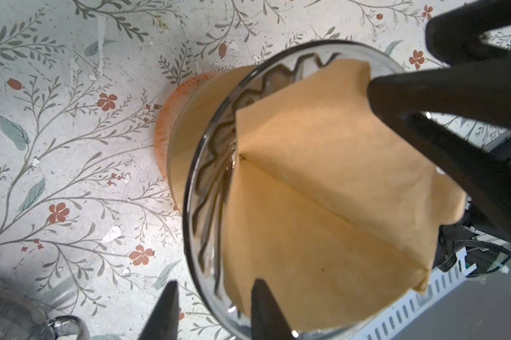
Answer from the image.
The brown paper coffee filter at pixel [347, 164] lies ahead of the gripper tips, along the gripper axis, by 4.9 cm.
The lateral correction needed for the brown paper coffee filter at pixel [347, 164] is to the right.
